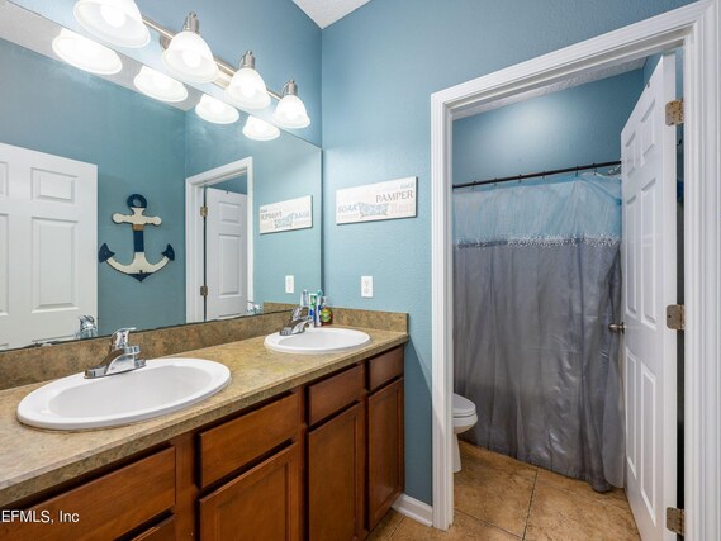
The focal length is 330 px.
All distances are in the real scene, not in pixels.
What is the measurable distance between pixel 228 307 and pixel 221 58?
44.1 inches

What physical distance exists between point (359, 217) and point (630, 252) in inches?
53.6

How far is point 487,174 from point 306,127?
1.58 m

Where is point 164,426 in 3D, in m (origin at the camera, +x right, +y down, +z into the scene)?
(-0.42, 0.33, 0.69)

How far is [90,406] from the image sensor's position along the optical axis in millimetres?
915

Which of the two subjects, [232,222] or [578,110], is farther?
[578,110]

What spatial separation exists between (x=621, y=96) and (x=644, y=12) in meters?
1.30

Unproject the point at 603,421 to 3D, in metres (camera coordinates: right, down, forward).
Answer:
(1.34, 0.84, 1.92)

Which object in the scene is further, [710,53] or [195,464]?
[710,53]

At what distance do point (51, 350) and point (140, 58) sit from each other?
1052mm

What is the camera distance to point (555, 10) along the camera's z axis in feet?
4.43

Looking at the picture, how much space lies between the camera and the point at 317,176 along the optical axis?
1984 millimetres

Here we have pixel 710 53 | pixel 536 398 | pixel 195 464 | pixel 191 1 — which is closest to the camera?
pixel 195 464

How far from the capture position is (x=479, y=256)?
2375 mm

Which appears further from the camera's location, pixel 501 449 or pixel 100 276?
pixel 501 449

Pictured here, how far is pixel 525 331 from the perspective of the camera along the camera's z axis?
2.23 meters

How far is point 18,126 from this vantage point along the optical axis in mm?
927

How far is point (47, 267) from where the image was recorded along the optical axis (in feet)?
3.25

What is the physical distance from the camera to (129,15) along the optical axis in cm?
104

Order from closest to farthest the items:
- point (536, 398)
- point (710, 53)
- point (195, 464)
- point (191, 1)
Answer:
point (195, 464), point (710, 53), point (191, 1), point (536, 398)

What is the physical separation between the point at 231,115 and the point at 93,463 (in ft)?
4.72

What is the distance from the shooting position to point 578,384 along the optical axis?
2.04 meters

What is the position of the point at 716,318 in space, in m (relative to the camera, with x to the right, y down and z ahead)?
(1.11, 0.15, 1.10)
